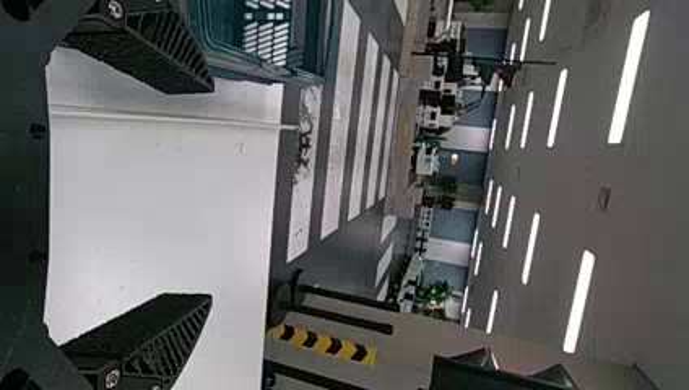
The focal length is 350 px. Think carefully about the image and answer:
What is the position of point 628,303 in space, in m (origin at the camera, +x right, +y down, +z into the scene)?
(2.361, 0.916, 2.908)

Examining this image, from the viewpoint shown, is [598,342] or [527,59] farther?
[527,59]

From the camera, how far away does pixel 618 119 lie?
355.3 cm

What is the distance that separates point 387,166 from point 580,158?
3015 millimetres

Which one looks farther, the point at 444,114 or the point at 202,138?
the point at 444,114

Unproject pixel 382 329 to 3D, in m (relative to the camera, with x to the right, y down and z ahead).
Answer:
(0.263, 0.942, 2.437)

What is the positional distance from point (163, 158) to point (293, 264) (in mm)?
2538

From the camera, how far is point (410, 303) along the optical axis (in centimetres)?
1001.0

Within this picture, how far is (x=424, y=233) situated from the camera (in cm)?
1484.1

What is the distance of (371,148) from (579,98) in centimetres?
294.5

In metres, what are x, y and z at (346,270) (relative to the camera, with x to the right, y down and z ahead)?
(0.030, 1.028, 4.694)

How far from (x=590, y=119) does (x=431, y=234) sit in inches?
425.92

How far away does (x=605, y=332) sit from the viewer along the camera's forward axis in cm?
319.6

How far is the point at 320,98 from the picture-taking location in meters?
2.939

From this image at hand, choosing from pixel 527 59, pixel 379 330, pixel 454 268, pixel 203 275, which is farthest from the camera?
pixel 454 268

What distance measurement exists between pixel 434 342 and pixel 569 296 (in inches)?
91.88

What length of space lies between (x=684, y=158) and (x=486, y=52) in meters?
12.776

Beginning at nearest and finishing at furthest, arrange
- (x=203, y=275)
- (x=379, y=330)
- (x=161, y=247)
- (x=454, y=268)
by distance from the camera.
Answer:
(x=161, y=247)
(x=203, y=275)
(x=379, y=330)
(x=454, y=268)

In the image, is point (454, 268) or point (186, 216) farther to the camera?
point (454, 268)

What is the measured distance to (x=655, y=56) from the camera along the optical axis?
308.0 cm

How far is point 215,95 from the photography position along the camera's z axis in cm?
54.4

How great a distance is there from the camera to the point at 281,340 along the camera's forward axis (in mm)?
2688

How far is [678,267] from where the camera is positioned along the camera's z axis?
240.5cm
